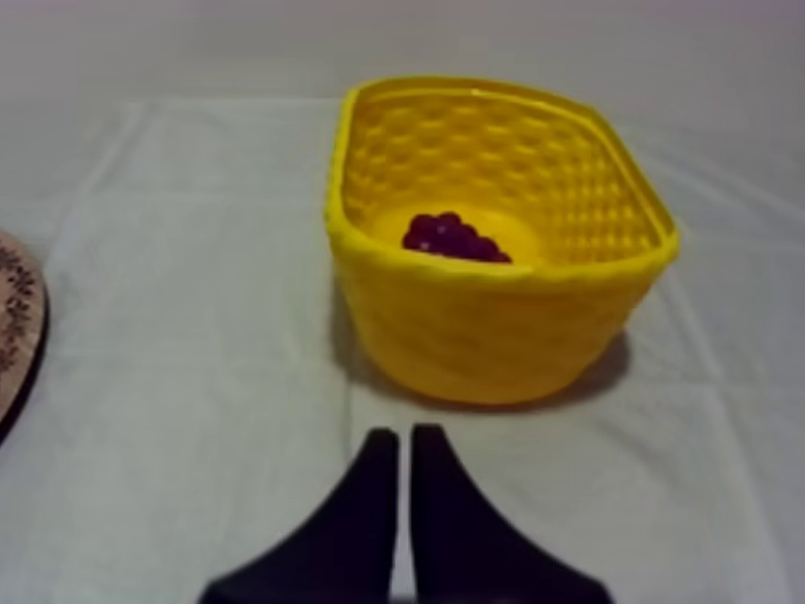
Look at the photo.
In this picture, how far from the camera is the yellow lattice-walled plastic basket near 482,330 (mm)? 288
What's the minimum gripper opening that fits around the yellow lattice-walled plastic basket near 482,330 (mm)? 164
